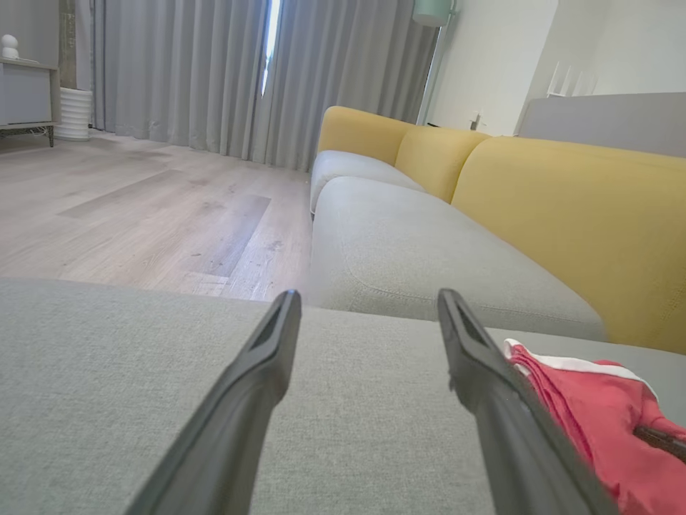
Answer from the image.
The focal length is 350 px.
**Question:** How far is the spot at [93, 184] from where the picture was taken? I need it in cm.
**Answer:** 183.2cm

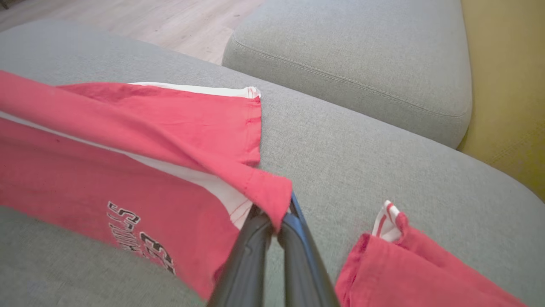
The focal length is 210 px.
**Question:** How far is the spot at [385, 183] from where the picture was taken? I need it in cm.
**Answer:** 23.7cm

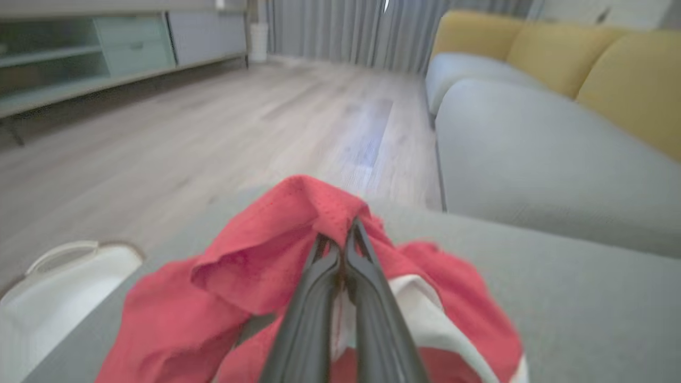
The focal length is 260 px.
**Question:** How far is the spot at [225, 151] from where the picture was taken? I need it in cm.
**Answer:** 116.4cm

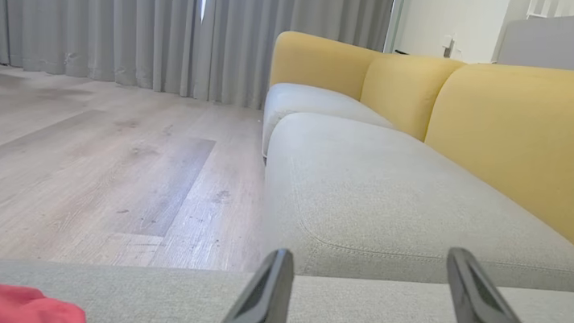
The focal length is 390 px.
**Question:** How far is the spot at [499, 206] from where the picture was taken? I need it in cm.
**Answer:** 73.7cm

